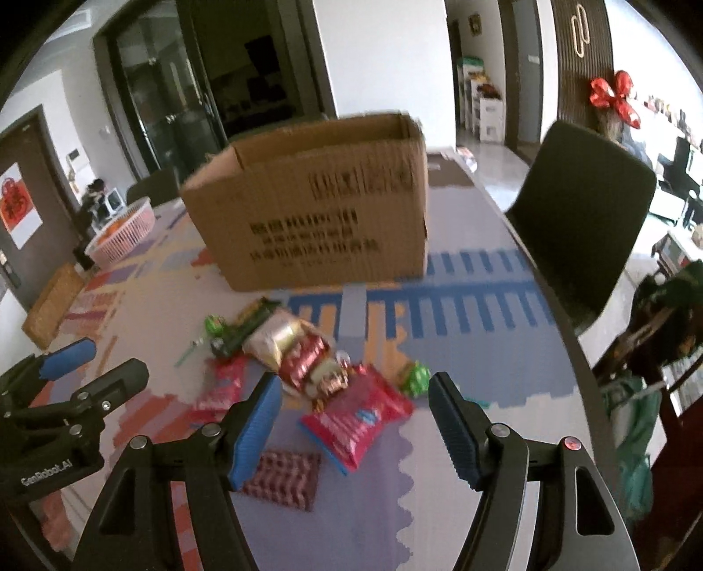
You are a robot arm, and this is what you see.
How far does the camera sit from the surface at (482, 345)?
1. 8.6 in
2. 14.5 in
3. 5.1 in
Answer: 1
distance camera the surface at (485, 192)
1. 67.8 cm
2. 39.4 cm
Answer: 2
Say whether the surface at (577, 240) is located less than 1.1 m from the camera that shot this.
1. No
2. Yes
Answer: 2
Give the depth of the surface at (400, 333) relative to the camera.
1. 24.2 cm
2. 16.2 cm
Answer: 1
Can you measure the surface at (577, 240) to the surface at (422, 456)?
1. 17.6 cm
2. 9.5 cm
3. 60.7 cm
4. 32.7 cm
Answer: 3
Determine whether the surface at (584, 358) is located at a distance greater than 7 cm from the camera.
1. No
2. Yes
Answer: 2
